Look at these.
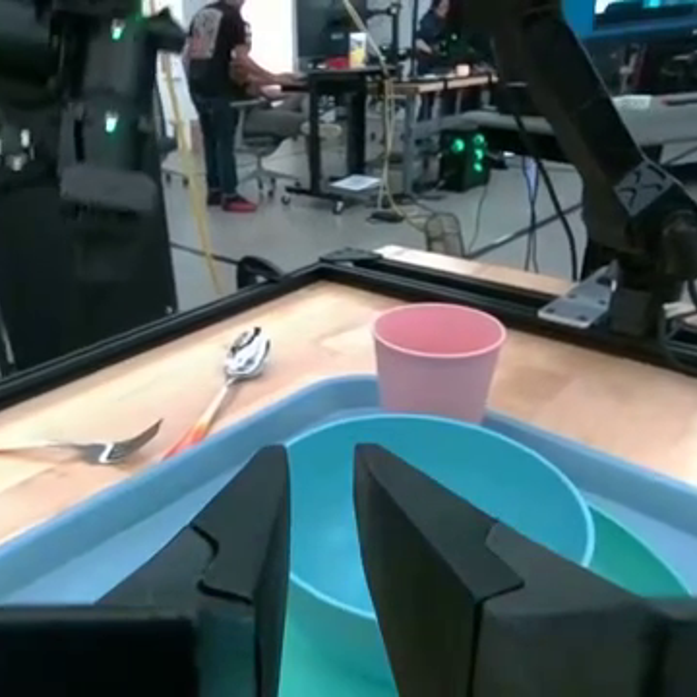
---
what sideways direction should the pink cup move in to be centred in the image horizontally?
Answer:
left
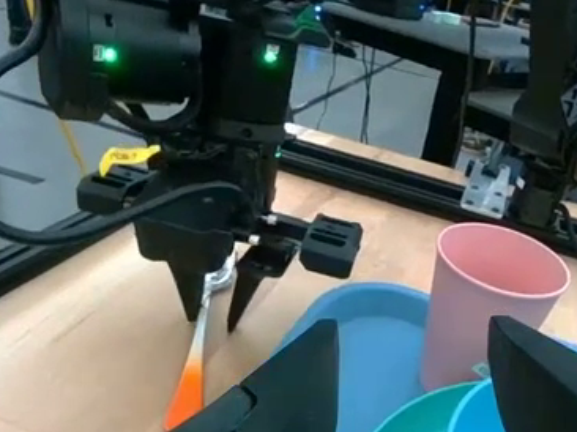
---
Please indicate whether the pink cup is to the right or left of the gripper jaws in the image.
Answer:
right
